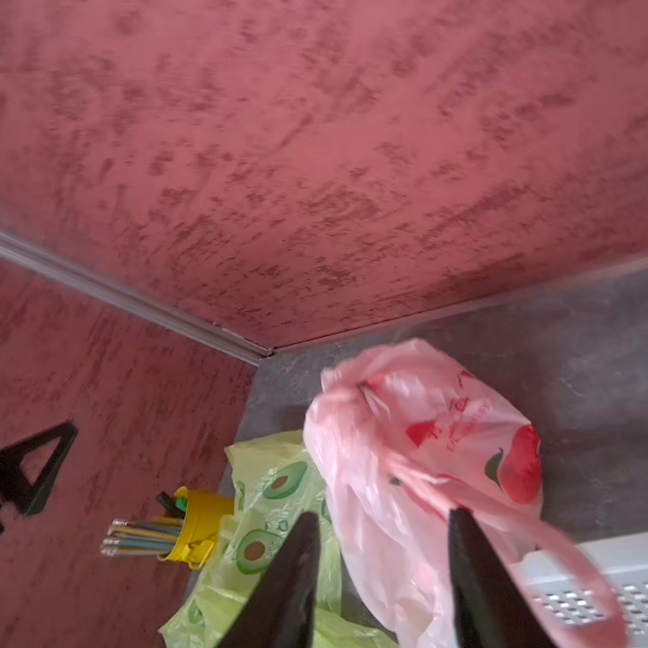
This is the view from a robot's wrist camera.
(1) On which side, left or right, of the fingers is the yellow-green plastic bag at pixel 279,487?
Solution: left
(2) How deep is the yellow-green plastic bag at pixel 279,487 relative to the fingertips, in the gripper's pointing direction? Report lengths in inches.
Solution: 11.3 in
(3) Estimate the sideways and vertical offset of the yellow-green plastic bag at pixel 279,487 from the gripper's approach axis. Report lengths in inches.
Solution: left: 5.2 in, down: 12.3 in
